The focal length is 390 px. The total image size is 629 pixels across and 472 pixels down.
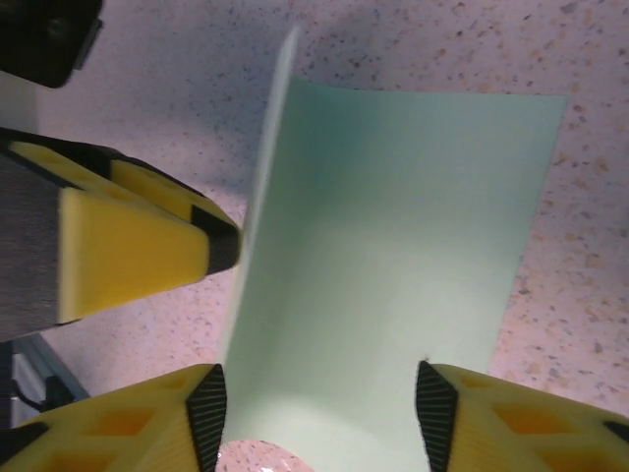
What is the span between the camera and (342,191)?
183 millimetres

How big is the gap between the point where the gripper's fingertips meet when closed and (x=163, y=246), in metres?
0.057

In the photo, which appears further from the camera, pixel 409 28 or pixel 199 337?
pixel 199 337

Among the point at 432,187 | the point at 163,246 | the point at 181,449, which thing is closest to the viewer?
the point at 181,449

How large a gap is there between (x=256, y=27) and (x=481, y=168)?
16.0 centimetres

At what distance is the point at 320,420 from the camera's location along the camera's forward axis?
0.638ft

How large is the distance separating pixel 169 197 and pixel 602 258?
0.491 ft

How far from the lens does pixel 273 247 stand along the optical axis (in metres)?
0.215

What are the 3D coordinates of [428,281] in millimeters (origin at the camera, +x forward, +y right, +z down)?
(156, 45, 17)

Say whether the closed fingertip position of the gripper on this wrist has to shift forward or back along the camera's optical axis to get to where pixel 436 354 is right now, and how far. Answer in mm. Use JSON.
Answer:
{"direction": "forward", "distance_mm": 61}

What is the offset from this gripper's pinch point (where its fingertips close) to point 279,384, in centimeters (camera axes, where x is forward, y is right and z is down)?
(12.1, -2.2, 4.6)

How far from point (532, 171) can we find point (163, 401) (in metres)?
0.129

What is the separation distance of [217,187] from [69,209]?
159 millimetres

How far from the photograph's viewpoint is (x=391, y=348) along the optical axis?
167mm

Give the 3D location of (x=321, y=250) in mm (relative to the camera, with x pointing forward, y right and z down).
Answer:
(192, 3, 5)

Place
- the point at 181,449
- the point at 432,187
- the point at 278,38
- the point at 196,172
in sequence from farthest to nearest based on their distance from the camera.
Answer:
the point at 196,172 > the point at 278,38 > the point at 432,187 > the point at 181,449

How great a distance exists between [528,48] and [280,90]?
0.123 meters

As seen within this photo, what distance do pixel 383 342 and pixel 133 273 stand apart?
109 millimetres

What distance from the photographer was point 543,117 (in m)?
0.127

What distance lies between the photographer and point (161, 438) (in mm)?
61

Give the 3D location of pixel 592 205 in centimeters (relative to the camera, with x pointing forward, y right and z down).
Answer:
(11.9, 8.7, -1.1)

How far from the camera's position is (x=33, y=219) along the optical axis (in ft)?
0.310

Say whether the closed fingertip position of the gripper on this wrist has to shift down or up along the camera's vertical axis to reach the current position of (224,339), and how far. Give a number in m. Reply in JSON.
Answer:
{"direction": "down", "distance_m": 0.029}

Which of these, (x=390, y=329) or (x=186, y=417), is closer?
(x=186, y=417)

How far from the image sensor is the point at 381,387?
0.171m

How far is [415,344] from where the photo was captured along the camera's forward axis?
0.524 ft

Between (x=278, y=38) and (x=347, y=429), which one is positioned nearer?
(x=347, y=429)
